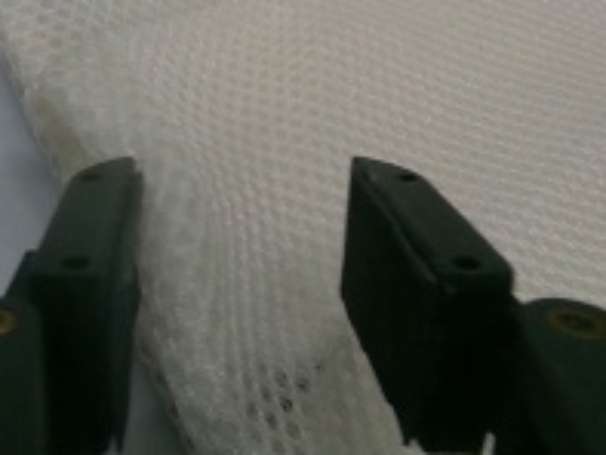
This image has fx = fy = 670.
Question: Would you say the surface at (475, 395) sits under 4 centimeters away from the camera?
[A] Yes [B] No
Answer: [B] No

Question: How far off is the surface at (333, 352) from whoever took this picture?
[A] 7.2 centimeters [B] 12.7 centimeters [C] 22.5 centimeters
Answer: [B] 12.7 centimeters

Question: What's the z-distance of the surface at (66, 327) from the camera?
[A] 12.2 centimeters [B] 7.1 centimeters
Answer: [B] 7.1 centimeters

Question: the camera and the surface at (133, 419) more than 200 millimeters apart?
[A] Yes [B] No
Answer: [B] No

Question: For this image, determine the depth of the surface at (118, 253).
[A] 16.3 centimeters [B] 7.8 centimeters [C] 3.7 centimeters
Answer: [B] 7.8 centimeters

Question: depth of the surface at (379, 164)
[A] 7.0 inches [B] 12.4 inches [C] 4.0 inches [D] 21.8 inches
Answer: [C] 4.0 inches

